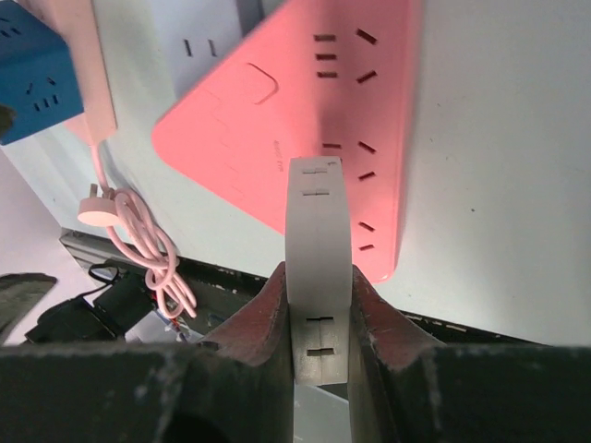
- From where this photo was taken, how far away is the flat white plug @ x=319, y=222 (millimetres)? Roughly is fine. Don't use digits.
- one hundred three millimetres
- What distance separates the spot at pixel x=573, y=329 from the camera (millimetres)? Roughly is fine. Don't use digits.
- one hundred eighty-three millimetres
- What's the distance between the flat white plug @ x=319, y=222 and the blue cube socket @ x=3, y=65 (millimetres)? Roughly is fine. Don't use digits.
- two hundred forty-four millimetres
